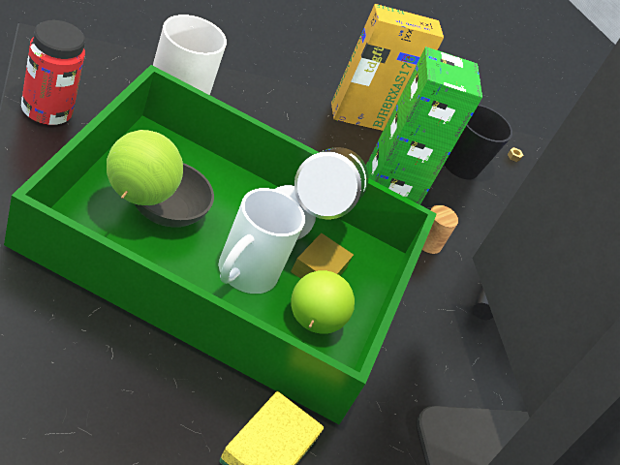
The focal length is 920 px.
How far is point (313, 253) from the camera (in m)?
1.079
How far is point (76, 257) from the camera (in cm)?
94.3
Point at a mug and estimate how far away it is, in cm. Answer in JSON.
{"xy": [259, 245], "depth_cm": 98.3}
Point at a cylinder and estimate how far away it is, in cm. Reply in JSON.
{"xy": [440, 229], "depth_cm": 115.9}
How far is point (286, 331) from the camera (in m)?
1.014
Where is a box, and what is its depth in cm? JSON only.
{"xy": [383, 65], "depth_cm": 126.1}
